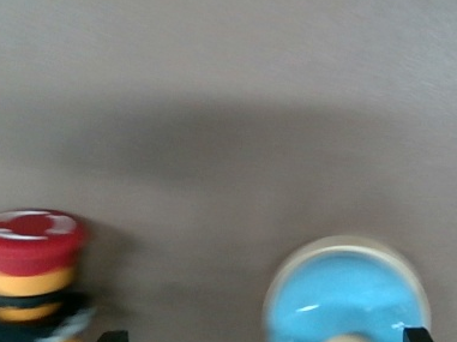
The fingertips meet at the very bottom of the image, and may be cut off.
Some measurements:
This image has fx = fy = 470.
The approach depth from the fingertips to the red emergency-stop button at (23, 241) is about 1.4 centimetres.
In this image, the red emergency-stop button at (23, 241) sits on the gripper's left.
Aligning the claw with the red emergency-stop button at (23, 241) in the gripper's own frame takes 9.2 centimetres left and 3.1 centimetres up.
